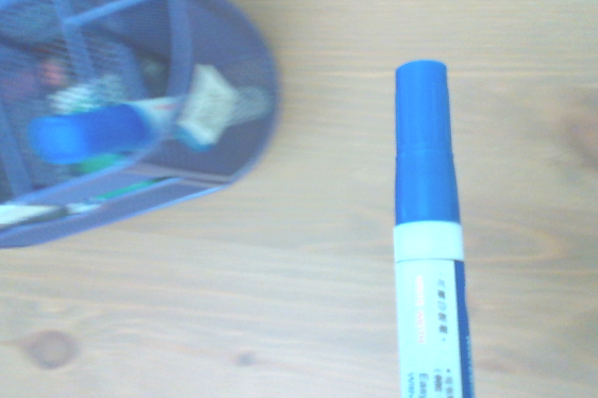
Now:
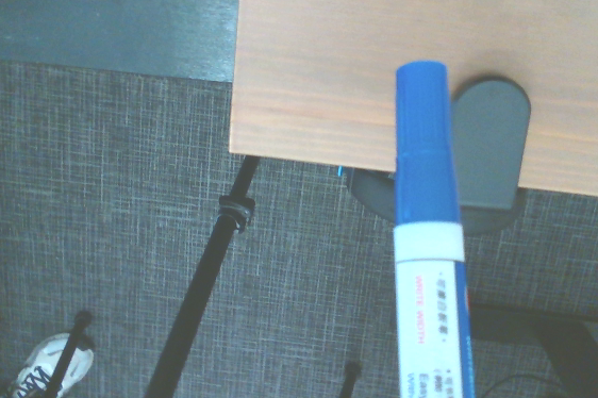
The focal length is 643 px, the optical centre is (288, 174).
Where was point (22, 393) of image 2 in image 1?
out of view
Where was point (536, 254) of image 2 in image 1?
out of view
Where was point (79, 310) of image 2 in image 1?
out of view
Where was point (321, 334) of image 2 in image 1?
out of view
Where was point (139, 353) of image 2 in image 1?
out of view
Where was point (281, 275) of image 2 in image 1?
out of view
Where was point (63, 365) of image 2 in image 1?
out of view
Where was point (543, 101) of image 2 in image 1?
out of view
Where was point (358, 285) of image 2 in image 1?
out of view
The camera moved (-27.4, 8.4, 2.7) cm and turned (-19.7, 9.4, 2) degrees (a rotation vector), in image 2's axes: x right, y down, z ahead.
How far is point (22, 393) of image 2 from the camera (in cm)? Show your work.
Match in image 1: out of view, so can't triangulate
Estimated depth: about 138.1 cm
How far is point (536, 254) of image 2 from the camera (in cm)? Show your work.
Match in image 1: out of view, so can't triangulate
Estimated depth: about 123.0 cm
